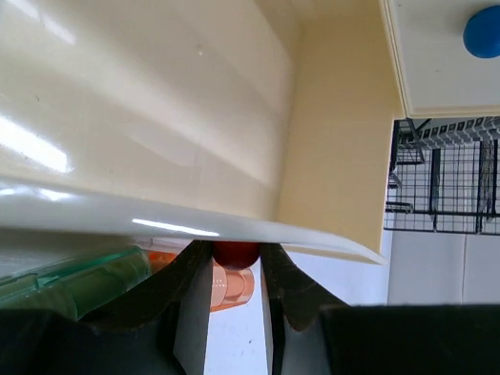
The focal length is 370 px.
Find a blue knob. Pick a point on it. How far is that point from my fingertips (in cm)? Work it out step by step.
Where the fingertips would meet: at (234, 241), depth ~ 14.9 cm
Blue knob: at (492, 29), depth ~ 13.9 cm
Forward = object depth - fingertip depth = 13.9 - 14.9 = -1.0 cm
Right of the fingertips ~ 9.8 cm
Down from the fingertips ~ -8.1 cm
Distance = sqrt(forward**2 + right**2 + down**2) = sqrt((-1.0)**2 + 9.8**2 + (-8.1)**2) = 12.8 cm
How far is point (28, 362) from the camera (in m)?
0.03
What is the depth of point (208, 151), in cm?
18.6
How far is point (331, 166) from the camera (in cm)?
24.1
